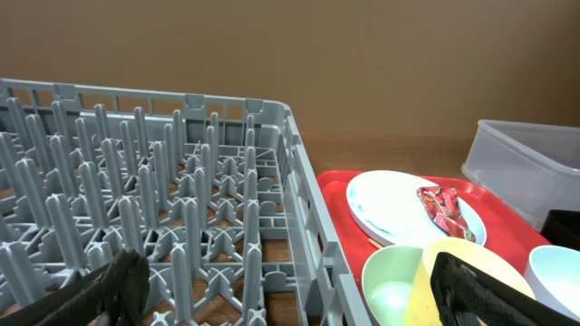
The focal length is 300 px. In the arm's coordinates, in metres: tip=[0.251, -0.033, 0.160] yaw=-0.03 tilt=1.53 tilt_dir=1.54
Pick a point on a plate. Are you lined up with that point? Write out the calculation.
Plate: at (385, 205)
Spot straight below the gripper: below the picture
Gap right in the picture ≈ 0.160 m
Gap up in the picture ≈ 0.280 m
Picture right, in the arm's axes = (cos(yaw), sin(yaw)) = (cos(-0.03), sin(-0.03)) = (1.000, -0.030)
Picture up, in the arm's axes = (-sin(yaw), cos(yaw)) = (0.030, 1.000)
Move = gap right × picture right + gap up × picture up = 0.160 × (1.000, -0.030) + 0.280 × (0.030, 1.000) = (0.168, 0.275) m
New position = tip + move = (0.251, -0.033) + (0.168, 0.275) = (0.419, 0.242) m
Length of the move = √(0.168² + 0.275²) = 0.322 m
Lined up (within 0.02 m)? 0.322 ≥ 0.02, so no
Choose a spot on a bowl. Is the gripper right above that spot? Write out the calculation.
Bowl: at (553, 270)
Spot straight below the gripper: below the picture
Gap right in the picture ≈ 0.313 m
Gap up in the picture ≈ 0.161 m
Picture right, in the arm's axes = (cos(yaw), sin(yaw)) = (cos(-0.03), sin(-0.03)) = (1.000, -0.030)
Picture up, in the arm's axes = (-sin(yaw), cos(yaw)) = (0.030, 1.000)
Move = gap right × picture right + gap up × picture up = 0.313 × (1.000, -0.030) + 0.161 × (0.030, 1.000) = (0.318, 0.152) m
New position = tip + move = (0.251, -0.033) + (0.318, 0.152) = (0.569, 0.119) m
Length of the move = √(0.318² + 0.152²) = 0.352 m
Lined up (within 0.02 m)? 0.352 ≥ 0.02, so no
